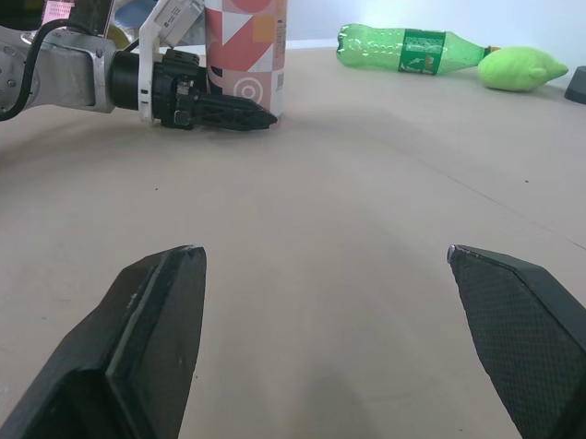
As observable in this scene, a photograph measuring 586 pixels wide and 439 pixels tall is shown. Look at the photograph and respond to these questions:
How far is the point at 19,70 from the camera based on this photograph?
0.256m

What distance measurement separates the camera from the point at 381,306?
0.507ft

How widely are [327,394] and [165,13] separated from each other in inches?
11.19

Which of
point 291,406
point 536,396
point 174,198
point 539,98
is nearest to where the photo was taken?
point 536,396

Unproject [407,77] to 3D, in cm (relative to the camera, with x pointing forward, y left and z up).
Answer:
(52.0, -16.4, 20.3)

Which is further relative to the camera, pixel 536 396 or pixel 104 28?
pixel 104 28

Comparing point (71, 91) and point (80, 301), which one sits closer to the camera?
point (80, 301)

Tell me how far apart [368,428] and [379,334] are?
3.7 cm

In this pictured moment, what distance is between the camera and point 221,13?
0.276 m

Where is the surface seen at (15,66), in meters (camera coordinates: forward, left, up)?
(0.254, 0.194, 0.107)

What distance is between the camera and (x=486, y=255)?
86 millimetres

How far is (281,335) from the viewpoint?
0.141m

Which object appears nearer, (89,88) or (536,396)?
(536,396)

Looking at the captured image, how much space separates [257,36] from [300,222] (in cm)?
17.0

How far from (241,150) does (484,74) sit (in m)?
0.385

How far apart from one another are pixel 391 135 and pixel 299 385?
25.4 cm

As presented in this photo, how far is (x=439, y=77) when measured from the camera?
53.8cm

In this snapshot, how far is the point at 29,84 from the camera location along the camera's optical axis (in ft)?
0.852

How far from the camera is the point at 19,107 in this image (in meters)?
0.261

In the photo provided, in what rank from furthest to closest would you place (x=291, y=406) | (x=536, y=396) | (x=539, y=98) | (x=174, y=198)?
(x=539, y=98) → (x=174, y=198) → (x=291, y=406) → (x=536, y=396)

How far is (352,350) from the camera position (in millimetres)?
137

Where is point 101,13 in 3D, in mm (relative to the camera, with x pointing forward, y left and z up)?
(287, 152, 164)

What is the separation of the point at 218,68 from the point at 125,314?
28.1 cm
